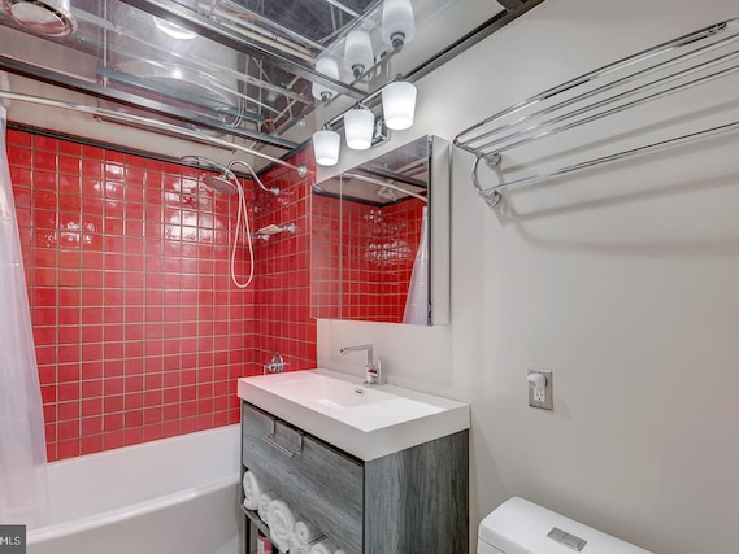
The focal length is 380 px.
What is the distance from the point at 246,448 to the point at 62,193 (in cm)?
174

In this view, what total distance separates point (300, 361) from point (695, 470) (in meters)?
1.82

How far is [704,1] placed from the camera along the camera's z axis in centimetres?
96

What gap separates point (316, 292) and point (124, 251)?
1.23 metres

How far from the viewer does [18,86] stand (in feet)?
6.36

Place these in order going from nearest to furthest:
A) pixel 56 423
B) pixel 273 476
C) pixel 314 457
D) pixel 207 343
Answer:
1. pixel 314 457
2. pixel 273 476
3. pixel 56 423
4. pixel 207 343

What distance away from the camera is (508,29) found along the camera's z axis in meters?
1.34

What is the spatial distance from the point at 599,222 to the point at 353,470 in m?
1.02

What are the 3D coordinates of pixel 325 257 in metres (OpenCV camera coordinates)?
(-0.24, -0.11, 2.08)

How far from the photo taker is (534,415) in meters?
1.23

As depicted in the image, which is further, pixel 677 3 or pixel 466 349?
pixel 466 349

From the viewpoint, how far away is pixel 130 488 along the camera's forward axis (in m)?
2.15

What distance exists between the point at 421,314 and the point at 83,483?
2.09m

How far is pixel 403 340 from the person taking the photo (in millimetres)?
1720

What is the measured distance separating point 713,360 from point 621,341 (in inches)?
7.2

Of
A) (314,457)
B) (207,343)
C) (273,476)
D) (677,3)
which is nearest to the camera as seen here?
(677,3)

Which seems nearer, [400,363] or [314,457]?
[314,457]

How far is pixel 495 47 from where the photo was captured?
1.38 metres

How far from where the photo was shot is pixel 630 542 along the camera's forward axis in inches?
40.8

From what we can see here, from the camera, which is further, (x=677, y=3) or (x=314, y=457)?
(x=314, y=457)

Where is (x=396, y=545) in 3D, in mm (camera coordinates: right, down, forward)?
(81, 821, 1177)

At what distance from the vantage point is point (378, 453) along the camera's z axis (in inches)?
45.2

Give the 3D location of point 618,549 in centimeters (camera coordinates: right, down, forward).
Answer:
(61, 67, 97)
